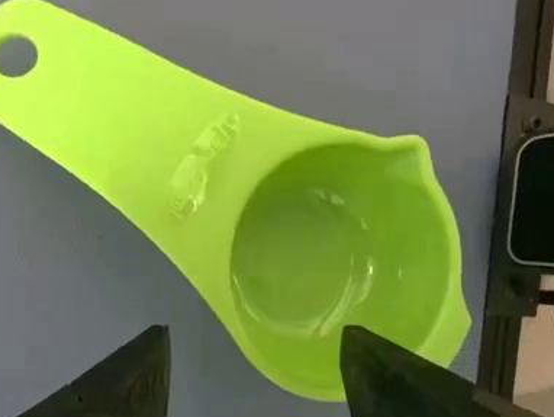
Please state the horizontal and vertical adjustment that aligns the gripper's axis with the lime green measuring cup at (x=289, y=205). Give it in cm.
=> Jog 1.0 cm to the right and 2.7 cm up.
